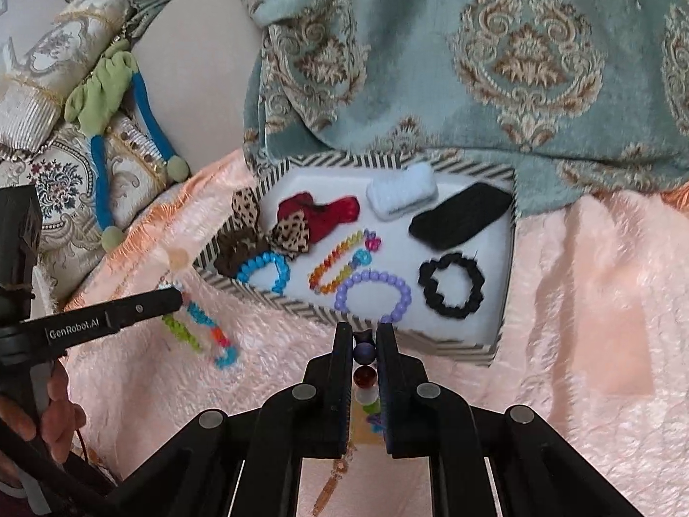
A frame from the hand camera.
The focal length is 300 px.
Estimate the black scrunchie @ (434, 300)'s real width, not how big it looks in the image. Maybe 5.4 centimetres.
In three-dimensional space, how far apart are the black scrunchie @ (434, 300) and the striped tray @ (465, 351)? Best guess: 6.3 centimetres.
